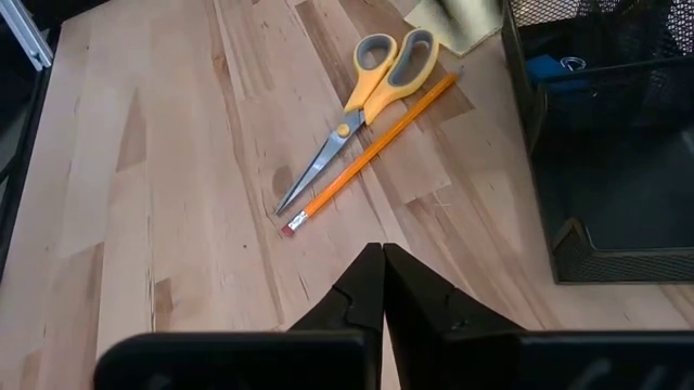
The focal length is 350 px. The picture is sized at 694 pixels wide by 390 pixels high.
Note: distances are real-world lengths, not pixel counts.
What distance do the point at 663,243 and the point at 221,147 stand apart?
302mm

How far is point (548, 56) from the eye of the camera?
0.25m

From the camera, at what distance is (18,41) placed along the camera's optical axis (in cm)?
44.4

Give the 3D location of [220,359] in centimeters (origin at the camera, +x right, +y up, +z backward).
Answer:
(-1.3, -1.6, -3.5)

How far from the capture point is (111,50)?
426mm

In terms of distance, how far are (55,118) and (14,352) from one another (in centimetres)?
25.3

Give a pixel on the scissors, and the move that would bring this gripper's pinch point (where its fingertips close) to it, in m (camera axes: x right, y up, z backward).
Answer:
(363, 103), offset (-0.003, 0.091, -0.164)

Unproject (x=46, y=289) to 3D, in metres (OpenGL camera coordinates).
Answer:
(-0.233, -0.070, -0.264)

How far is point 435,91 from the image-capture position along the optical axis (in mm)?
265

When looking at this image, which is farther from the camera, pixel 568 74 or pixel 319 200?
pixel 319 200

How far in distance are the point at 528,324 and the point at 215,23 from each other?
0.42 metres

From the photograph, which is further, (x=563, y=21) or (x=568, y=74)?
(x=563, y=21)

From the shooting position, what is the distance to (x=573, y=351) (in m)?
0.04

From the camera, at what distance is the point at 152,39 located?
16.32 inches

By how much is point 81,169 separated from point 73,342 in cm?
16.6

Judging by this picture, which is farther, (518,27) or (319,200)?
(518,27)

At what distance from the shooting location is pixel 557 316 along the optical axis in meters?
0.18

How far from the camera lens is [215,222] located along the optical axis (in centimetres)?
25.8
